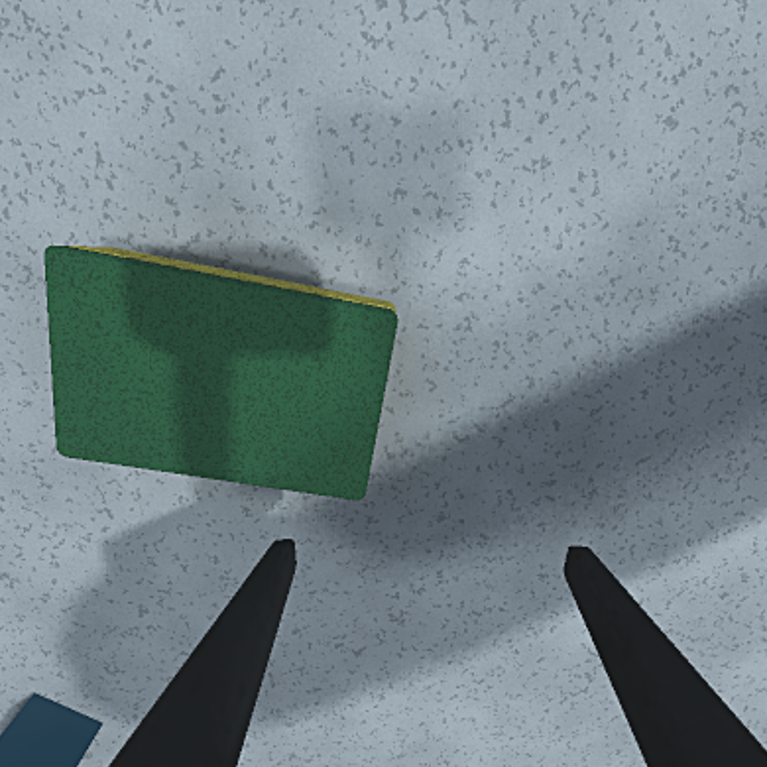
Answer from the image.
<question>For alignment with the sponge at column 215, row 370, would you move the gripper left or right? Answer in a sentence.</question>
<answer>The sponge at column 215, row 370 lies to the gripper's left.</answer>
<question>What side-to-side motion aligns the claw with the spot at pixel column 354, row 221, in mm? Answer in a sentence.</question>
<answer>To be in line with the spot at pixel column 354, row 221, the fingertips should slide 23 millimeters left.</answer>
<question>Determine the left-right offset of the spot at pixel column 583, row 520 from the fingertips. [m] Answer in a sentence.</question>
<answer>The lateral offset of the spot at pixel column 583, row 520 from the gripper fingertips is 0.067 meters right.</answer>
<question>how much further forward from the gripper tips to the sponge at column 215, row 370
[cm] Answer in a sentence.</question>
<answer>Only counting the approach direction, the sponge at column 215, row 370 is forward of the fingertip plane by 2.9 centimeters.</answer>
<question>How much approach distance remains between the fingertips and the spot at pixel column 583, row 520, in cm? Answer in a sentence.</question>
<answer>In the pointing direction, the distance still to close between the jaws and the spot at pixel column 583, row 520 is 5.8 centimeters.</answer>
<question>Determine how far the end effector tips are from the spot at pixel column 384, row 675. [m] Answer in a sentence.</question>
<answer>Measured at the fingertips, my distance to the spot at pixel column 384, row 675 is 0.124 meters.</answer>
